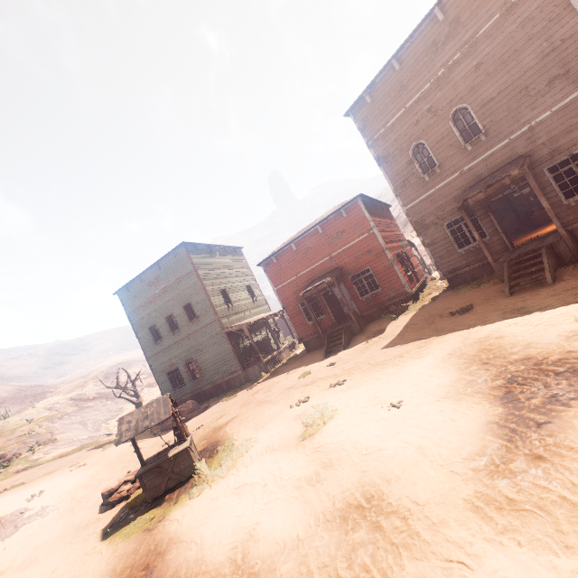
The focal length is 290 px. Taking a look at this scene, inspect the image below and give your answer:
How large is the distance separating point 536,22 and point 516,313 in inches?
403

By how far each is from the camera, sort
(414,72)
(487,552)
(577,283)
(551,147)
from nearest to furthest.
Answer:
(487,552)
(577,283)
(551,147)
(414,72)

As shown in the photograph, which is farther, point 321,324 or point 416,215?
point 321,324

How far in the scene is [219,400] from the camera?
742 inches

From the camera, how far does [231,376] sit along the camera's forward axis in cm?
2050

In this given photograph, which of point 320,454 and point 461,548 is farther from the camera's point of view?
point 320,454

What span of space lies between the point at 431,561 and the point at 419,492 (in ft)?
2.78

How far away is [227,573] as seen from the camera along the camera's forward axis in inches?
157

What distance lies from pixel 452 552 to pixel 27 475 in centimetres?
2480

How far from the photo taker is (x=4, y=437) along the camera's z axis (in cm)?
3095

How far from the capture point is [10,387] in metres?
59.9

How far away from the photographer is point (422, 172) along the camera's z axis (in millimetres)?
13938

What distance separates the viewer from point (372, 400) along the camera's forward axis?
7.01m

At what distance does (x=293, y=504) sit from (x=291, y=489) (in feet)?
1.38

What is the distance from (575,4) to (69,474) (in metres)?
27.5

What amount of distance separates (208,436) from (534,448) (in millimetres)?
10963

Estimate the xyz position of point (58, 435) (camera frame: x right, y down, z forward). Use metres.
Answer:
(-24.58, 15.63, 30.78)

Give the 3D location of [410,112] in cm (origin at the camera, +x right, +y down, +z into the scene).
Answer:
(567, -824, 1349)

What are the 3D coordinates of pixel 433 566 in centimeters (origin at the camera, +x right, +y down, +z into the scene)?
(138, 264, 274)

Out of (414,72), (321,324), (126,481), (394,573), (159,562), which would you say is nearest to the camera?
(394,573)

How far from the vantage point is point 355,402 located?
736 cm

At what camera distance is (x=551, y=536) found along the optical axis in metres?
2.48

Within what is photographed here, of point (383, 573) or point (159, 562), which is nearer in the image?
point (383, 573)
